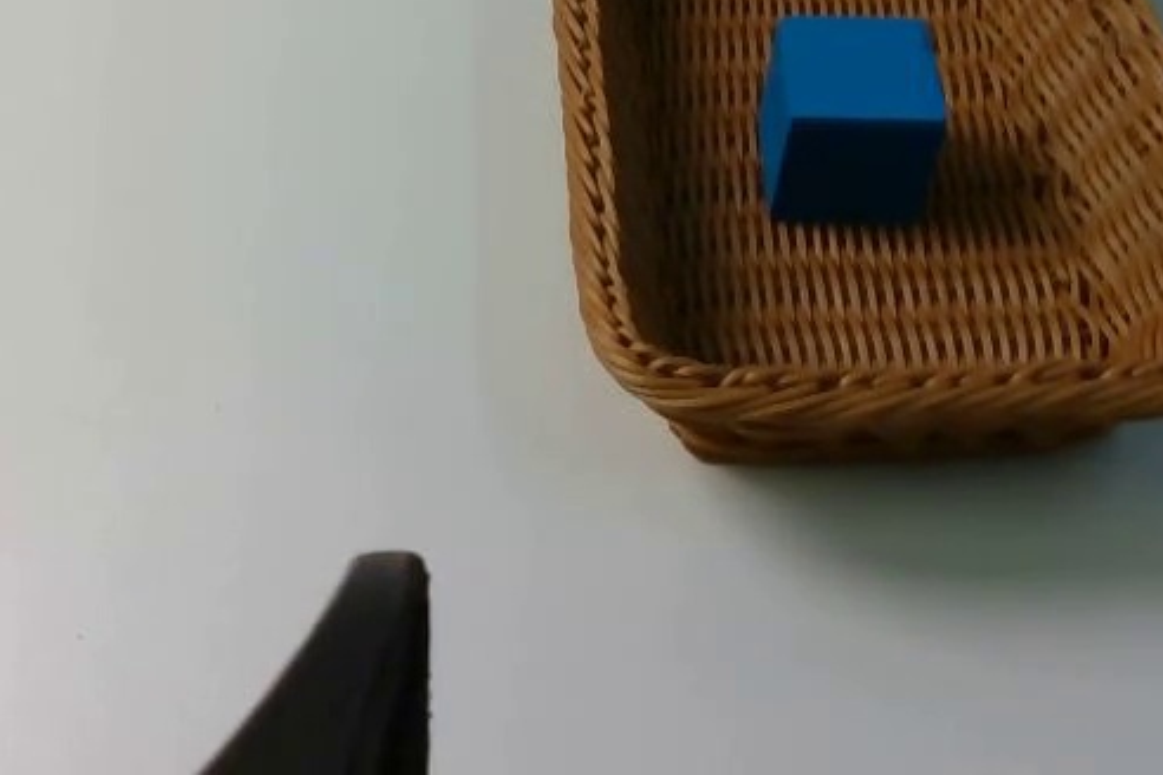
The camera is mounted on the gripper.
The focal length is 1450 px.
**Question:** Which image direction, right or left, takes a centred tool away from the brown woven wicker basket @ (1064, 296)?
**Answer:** left

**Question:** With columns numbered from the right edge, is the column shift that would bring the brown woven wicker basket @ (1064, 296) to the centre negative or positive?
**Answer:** positive

